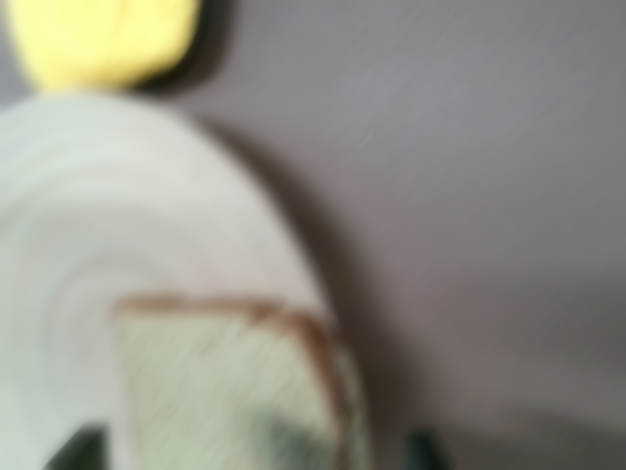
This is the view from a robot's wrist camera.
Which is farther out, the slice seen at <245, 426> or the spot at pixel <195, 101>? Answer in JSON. {"value": "spot at pixel <195, 101>"}
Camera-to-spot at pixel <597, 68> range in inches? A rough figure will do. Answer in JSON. {"value_in": 7}
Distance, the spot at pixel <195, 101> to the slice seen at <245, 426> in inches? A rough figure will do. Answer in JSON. {"value_in": 6}
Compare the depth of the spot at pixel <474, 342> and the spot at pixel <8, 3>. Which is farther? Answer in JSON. {"value": "spot at pixel <8, 3>"}
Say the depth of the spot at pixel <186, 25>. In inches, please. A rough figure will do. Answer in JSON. {"value_in": 9}
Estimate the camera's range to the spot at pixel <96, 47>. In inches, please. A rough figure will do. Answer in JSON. {"value_in": 10}
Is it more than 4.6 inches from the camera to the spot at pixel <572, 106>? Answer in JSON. {"value": true}
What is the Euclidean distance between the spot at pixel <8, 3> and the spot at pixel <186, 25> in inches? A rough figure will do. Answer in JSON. {"value_in": 5}
